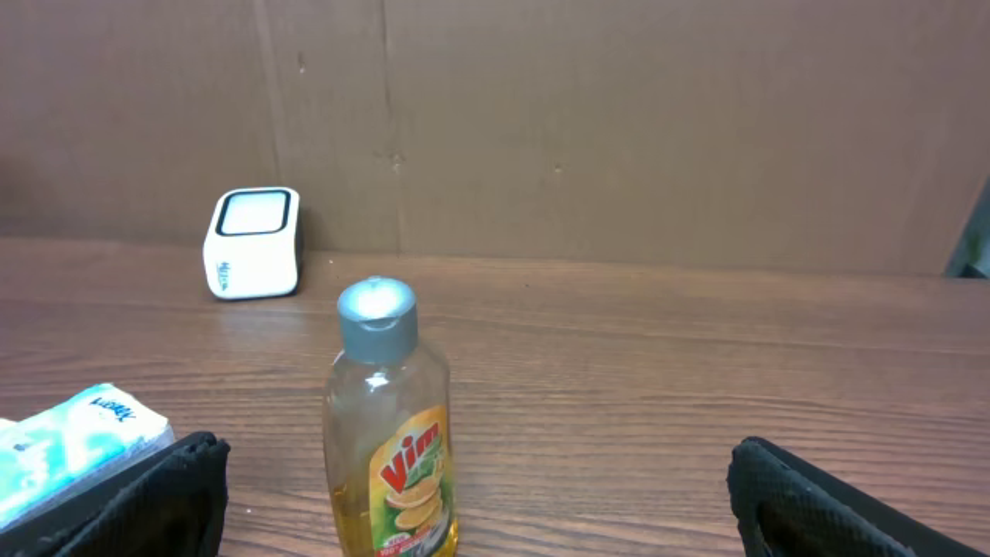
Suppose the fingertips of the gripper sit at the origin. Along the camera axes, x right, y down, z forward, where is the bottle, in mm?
(-42, 27, 111)
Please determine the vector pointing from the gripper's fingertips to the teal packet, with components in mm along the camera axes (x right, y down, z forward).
(-161, 30, 104)
